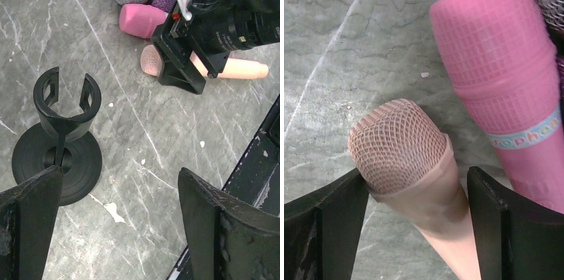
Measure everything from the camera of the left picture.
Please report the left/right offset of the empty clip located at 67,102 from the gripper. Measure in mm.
left 81

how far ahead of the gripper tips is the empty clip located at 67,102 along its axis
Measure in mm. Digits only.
179

